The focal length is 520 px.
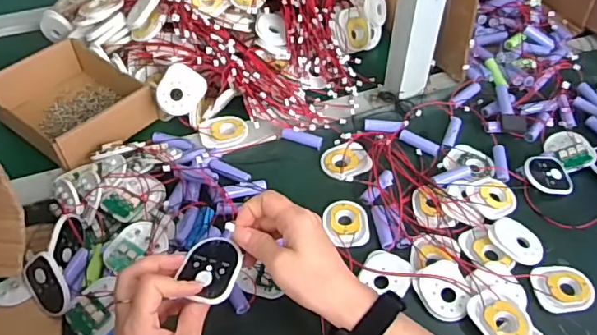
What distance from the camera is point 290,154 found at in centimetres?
62.4

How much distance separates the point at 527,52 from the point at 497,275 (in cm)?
35.5

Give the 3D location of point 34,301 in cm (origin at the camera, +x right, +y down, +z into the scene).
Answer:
(-24.7, 12.6, 49.4)

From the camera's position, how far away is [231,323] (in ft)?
1.607

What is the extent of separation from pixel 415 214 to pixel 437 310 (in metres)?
0.116

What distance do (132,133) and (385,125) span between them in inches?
11.99

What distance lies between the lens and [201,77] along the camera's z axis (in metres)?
0.622

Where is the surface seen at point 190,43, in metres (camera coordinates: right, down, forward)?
(-0.133, -0.154, 0.653)

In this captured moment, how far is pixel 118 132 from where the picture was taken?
0.611m

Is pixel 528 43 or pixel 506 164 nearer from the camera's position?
pixel 506 164

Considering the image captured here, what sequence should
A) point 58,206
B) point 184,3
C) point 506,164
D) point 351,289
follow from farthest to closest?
point 184,3
point 506,164
point 58,206
point 351,289

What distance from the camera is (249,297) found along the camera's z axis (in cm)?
49.2

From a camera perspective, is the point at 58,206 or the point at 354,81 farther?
the point at 354,81

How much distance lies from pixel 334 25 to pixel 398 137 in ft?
0.609

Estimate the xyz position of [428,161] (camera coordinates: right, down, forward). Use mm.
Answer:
(156, -7, 612)

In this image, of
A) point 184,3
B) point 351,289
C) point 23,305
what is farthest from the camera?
point 184,3

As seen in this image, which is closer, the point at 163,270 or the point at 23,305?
the point at 163,270

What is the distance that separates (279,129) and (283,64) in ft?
0.312

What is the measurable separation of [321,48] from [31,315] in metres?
0.439

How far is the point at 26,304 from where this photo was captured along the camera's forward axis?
49.2 cm

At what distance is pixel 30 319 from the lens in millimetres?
483

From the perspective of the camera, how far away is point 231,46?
647 millimetres

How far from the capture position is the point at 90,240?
54.3 centimetres
